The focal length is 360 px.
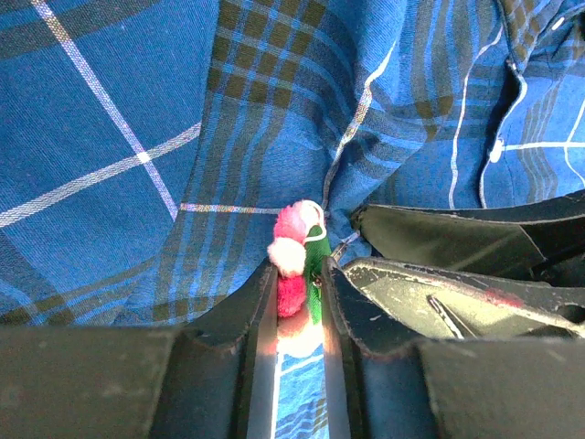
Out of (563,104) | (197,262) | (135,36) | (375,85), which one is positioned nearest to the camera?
(135,36)

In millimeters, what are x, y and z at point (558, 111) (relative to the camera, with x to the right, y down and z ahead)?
(173, -72, 234)

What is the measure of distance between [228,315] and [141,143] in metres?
0.063

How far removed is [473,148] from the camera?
20.1cm

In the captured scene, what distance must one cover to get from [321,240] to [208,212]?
0.151 ft

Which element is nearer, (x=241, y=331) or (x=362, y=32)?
(x=241, y=331)

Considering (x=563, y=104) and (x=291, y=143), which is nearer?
(x=291, y=143)

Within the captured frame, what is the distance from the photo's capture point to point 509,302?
12.6cm

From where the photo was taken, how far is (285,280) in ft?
0.441

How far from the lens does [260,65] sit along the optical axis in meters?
0.123

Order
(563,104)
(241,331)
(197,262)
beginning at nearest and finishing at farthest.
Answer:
(241,331), (197,262), (563,104)

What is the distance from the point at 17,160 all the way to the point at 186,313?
0.085m

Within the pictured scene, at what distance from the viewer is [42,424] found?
2.9 cm

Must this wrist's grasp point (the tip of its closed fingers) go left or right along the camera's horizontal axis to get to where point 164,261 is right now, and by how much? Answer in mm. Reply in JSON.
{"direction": "left", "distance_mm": 52}

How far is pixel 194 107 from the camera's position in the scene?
116mm

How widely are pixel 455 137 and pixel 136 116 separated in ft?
0.517

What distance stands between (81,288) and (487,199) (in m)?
0.213

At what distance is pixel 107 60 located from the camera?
0.100 metres

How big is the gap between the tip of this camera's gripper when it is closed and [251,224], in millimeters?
27

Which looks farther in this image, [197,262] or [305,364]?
[305,364]

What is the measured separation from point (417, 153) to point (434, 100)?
0.142ft

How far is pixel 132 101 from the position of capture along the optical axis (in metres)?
0.106

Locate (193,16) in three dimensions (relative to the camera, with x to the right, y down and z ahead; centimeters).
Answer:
(-3.1, -6.1, 10.5)

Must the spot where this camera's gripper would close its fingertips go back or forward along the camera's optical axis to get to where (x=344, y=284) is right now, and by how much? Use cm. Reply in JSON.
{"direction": "back", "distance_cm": 4.0}

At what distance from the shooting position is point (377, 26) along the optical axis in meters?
0.114

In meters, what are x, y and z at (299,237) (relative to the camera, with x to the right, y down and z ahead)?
(0.001, 0.007, 0.140)

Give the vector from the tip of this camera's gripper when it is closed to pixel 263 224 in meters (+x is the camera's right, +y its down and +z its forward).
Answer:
(-0.015, -0.017, 0.005)
